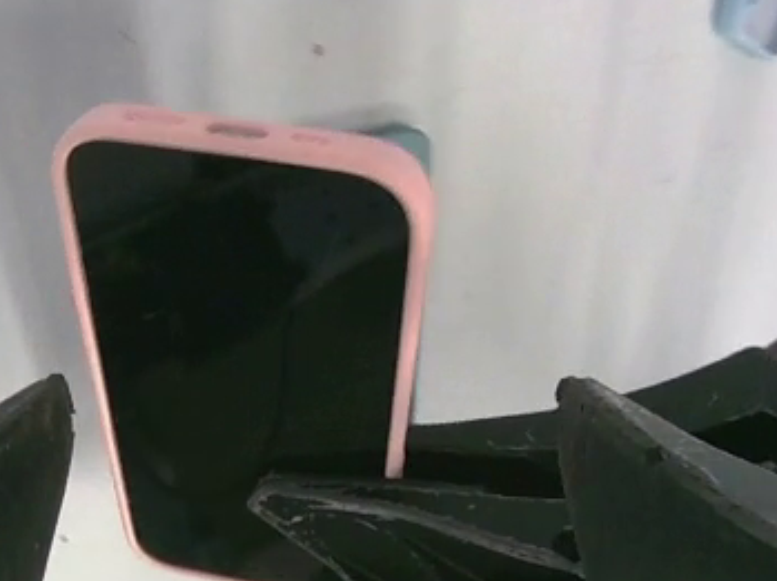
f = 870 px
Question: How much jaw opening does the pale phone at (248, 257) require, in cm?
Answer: approximately 7.4 centimetres

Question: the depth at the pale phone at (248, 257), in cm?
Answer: approximately 17.6 centimetres

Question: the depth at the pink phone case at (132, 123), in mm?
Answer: approximately 163 millimetres

